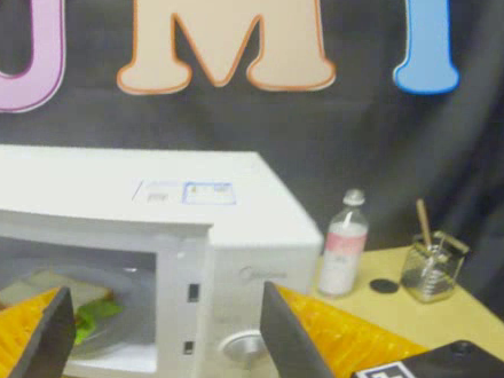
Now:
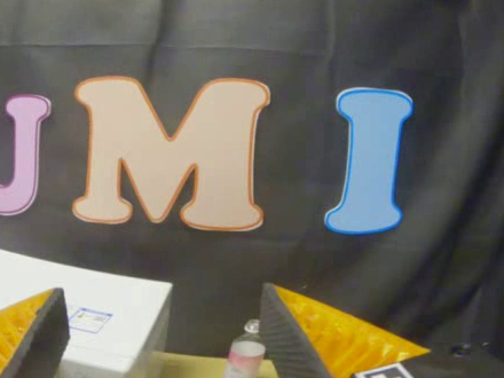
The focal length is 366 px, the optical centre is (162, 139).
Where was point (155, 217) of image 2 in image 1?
[218, 79]
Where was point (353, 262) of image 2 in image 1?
[421, 126]
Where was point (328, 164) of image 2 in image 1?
[389, 20]
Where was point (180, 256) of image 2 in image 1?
[248, 124]
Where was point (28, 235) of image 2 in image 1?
[56, 126]
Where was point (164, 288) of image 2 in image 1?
[252, 157]
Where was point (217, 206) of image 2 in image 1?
[287, 62]
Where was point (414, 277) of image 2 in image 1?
[474, 147]
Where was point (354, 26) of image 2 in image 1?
out of view
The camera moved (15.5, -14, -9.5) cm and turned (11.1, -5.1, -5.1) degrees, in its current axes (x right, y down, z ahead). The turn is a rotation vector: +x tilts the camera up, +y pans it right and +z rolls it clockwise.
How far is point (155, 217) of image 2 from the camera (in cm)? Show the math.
Match in image 1: (218, 79)
Lens distortion: too large to triangulate
Depth by eye: about 65.1 cm
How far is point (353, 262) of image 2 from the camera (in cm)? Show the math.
Match in image 1: (421, 126)
Lens distortion: too large to triangulate
Depth by eye: about 57.4 cm
